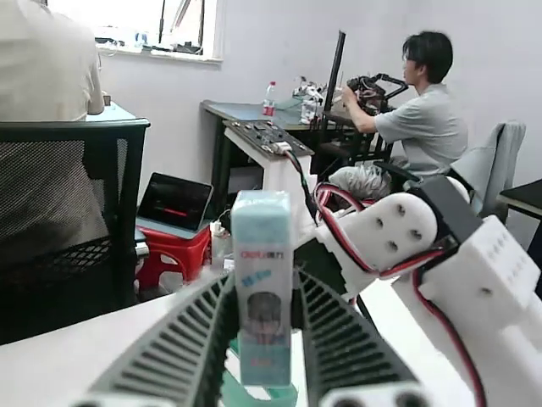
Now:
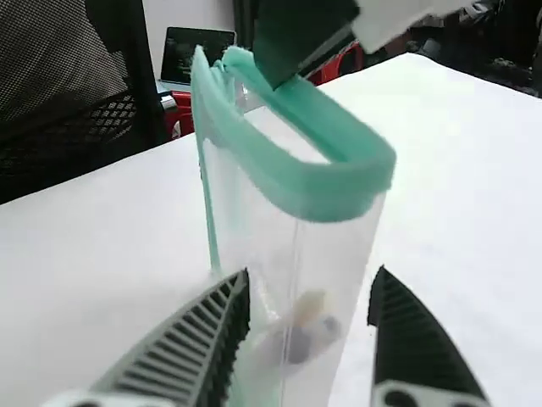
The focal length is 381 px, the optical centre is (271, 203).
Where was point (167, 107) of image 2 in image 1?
[140, 253]
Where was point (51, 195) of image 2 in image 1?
[20, 344]
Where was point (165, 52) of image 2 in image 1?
[146, 193]
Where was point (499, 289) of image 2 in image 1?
out of view
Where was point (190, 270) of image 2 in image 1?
out of view
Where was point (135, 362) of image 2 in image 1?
on the gripper
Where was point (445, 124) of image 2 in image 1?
[376, 313]
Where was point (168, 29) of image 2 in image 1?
[154, 174]
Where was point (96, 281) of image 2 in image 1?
out of view
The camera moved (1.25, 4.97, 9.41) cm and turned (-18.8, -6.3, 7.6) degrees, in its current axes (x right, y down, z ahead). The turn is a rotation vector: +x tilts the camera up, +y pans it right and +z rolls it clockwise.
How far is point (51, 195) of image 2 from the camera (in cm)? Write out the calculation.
In image 1: (20, 344)
Lens distortion: small
Without the rotation = (20, 344) rotated by (18.8, 6.3, -7.6) degrees = (101, 234)
Parallax in x = 101 - 51 = 50 px
Pixels from centre = 101 - 271 = -170 px
Depth = (focal length * move right - pixels from centre * move ahead) / parallax = (381 * 1.25 - (-170) * 9.41) / 50 = (476.25 - (-1599.7)) / 50 = 2075.95 / 50 = 41.5 cm
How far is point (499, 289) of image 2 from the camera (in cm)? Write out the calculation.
In image 1: out of view, so can't triangulate
Depth ≈ 30.2 cm
